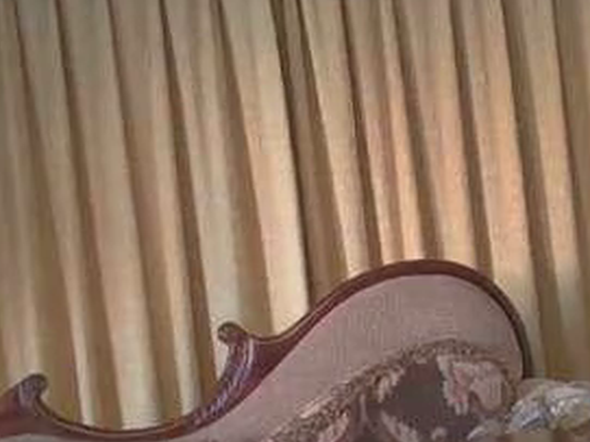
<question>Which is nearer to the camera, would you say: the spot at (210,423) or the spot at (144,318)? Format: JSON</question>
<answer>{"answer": "spot at (210,423)"}</answer>
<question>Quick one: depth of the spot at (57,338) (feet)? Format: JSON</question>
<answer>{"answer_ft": 9.4}</answer>
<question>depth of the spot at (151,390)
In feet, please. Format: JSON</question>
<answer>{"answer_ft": 9.3}</answer>
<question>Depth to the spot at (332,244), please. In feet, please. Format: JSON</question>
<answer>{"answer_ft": 9.6}</answer>
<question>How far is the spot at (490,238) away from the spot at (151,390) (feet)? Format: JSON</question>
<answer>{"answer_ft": 4.2}</answer>
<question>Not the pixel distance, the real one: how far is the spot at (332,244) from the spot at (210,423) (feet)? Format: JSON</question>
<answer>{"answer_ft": 2.8}</answer>
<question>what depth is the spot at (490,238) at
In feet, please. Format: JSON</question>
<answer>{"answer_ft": 9.7}</answer>
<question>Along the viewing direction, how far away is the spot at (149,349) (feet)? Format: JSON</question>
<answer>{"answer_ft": 9.3}</answer>
